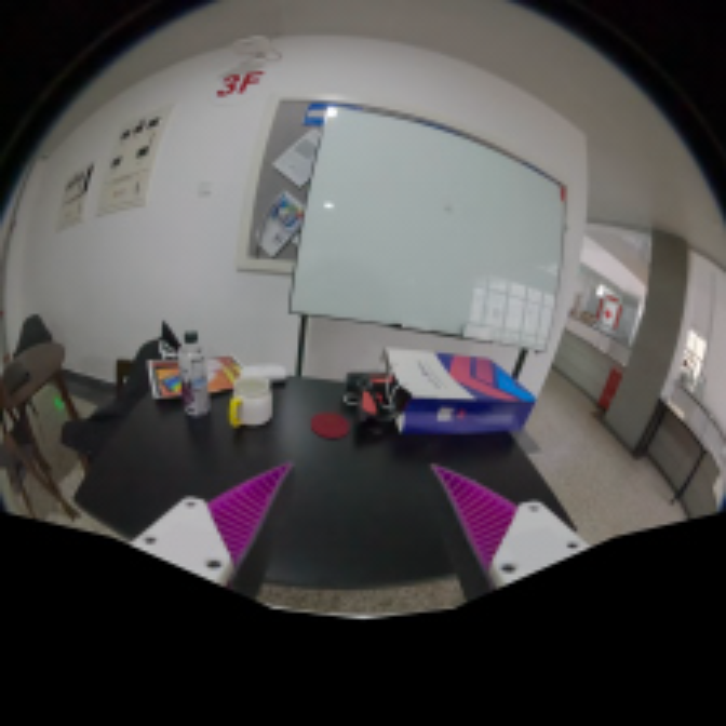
Is pixel <520, 361> further back in the scene than pixel <384, 471>? (yes/no) yes
Depth reading at the large glossy whiteboard near <422, 234>? No need to be exact. ~99 centimetres
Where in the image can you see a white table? I don't see a white table.
From this vantage point, how far off is pixel <565, 422>? No need to be exact. ~243 centimetres
